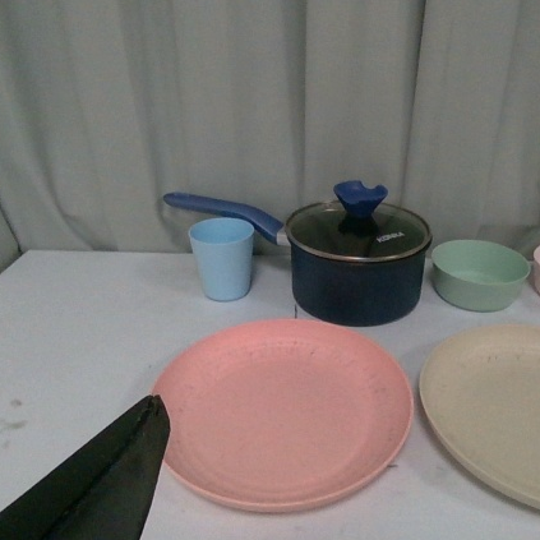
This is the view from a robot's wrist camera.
What is the projected distance from the fingertips to the pink plate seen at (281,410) along the approach direction? (Unit: millimeters) A rough figure will do. Just the number.
Answer:
268
Would the gripper have to move left or right to meet the pink plate?
Answer:
left
How far do you have to raise or lower the gripper, in its own frame, to point straight at the pink plate? (Unit: millimeters) A rough figure will do.
Answer:
down: 252
